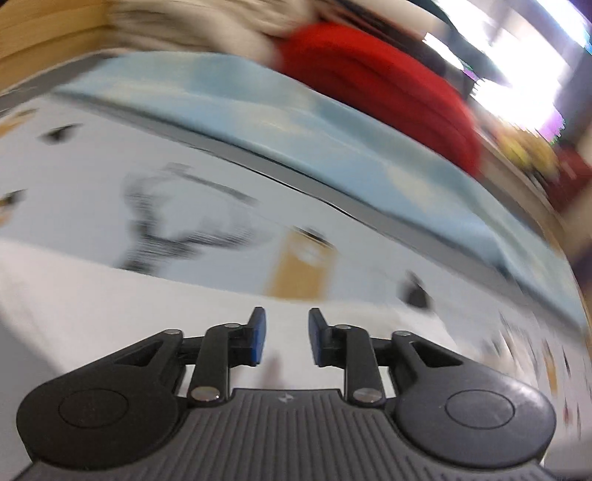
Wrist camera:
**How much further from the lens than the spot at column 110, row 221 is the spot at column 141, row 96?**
Close to 6.8 inches.

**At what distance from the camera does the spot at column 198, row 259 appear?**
It's 11.4 inches away.

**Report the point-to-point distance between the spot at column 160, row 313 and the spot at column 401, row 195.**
About 17.9 inches apart.

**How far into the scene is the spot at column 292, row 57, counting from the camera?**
Depth: 20.2 inches.

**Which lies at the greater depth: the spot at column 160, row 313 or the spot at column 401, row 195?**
The more distant is the spot at column 401, row 195.

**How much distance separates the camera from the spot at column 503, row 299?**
Around 17.8 inches.

